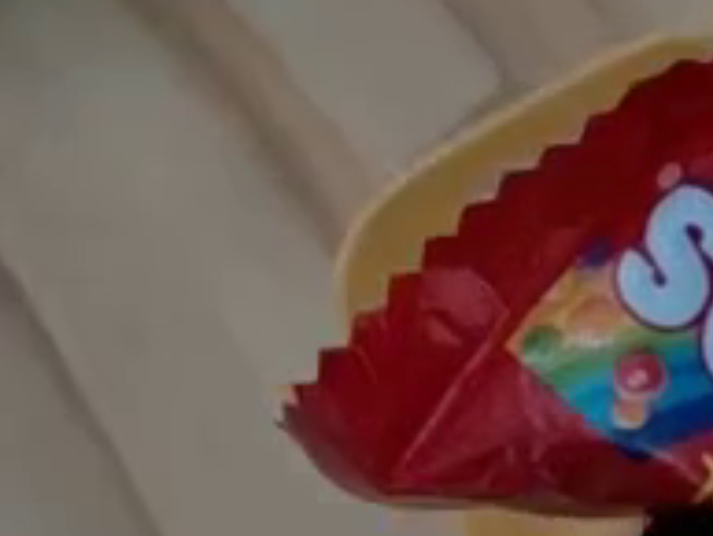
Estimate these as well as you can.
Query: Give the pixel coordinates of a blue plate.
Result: not visible
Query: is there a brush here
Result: no
Query: How far is the spot at pixel (537, 456) from me, looking through this camera? (Unit: cm) Just the number.
Result: 8.8
Query: Which of the two, the spot at pixel (290, 330) or the spot at pixel (648, 467), is further from the camera?
Result: spot at pixel (290, 330)
